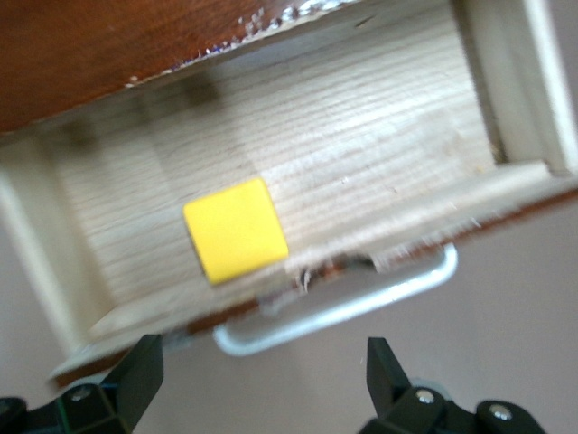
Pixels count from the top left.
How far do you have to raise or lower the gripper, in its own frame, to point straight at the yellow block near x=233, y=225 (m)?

0.051 metres up

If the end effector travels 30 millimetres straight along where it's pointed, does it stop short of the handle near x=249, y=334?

yes

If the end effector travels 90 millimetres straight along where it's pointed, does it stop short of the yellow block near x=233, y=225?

no

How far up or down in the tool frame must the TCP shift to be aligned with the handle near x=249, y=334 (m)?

0.028 metres down

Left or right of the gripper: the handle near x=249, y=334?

left

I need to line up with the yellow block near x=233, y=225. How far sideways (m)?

0.022 metres to the left

